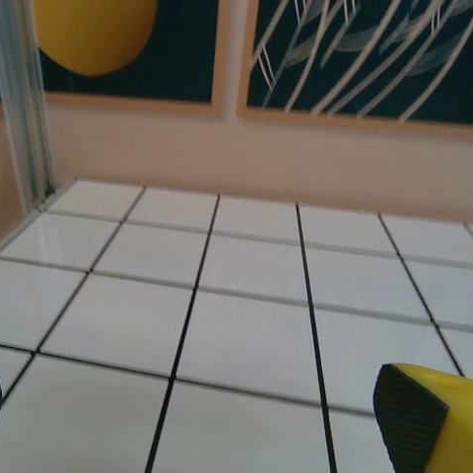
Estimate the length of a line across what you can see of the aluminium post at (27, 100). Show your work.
Actual span ~ 5.0 cm
Edge pixels: (3, 105), (43, 98)
Apparent span = sqrt((43 - 3)**2 + (105 - 98)**2) = 41 px
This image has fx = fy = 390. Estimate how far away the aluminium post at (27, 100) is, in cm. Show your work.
Distance from the camera = focal length * actual span / apparent span = 390 * 5.0 / 41 = 47.6 cm
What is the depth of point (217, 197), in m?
0.510
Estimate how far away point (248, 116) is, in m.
0.467
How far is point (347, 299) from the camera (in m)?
0.341
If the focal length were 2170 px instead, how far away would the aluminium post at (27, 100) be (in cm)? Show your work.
Distance from the camera = focal length * actual span / apparent span = 2170 * 5.0 / 41 = 264.6 cm
